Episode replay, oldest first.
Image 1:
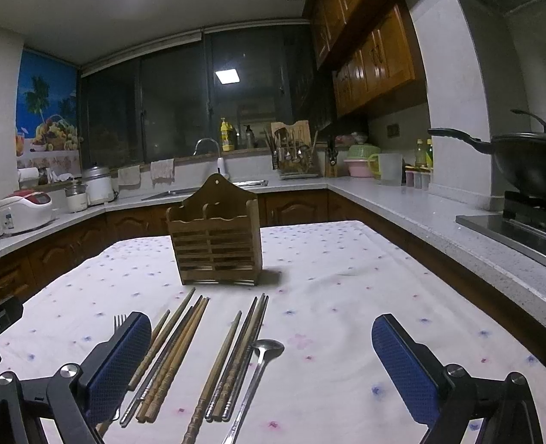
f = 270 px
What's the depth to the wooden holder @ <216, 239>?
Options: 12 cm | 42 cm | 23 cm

42 cm

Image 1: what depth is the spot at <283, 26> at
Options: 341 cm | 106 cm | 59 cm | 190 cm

190 cm

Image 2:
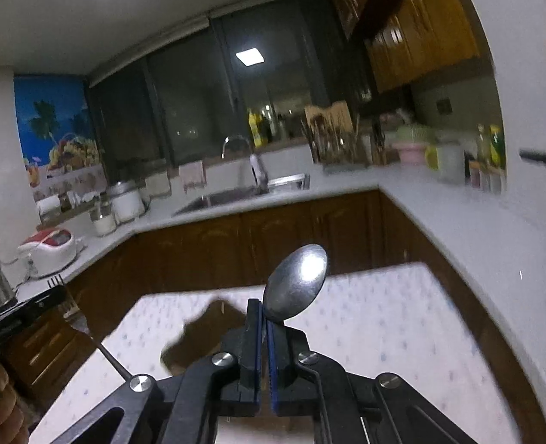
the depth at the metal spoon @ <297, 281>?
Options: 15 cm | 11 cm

11 cm

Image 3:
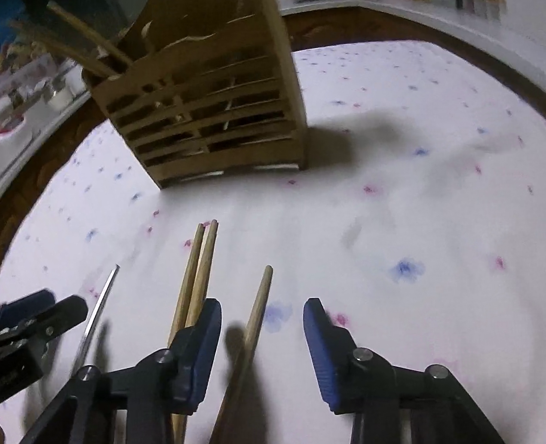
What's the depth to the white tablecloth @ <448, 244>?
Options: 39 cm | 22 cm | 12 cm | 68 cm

12 cm

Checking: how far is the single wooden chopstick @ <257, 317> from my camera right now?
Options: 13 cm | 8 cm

13 cm

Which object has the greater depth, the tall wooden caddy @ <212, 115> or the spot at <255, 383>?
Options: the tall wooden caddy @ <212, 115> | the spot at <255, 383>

the tall wooden caddy @ <212, 115>

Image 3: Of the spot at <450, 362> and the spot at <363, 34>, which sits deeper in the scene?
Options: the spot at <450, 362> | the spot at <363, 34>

the spot at <363, 34>

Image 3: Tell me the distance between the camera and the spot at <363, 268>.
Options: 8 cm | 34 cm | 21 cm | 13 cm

13 cm

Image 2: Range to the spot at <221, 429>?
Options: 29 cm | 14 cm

29 cm

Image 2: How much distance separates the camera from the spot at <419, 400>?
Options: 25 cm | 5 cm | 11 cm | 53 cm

5 cm

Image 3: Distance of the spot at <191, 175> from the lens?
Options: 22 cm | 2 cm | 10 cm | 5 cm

22 cm

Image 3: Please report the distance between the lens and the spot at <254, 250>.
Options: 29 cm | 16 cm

16 cm

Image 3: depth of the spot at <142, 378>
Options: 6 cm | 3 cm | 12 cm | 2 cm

6 cm

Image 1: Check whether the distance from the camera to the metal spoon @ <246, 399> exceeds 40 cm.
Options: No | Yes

No

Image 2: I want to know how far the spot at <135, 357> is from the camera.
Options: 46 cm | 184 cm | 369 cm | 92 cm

46 cm

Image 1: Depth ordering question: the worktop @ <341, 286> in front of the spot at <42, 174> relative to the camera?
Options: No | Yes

Yes

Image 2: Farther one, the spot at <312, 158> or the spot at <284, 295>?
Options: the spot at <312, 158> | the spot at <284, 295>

the spot at <312, 158>

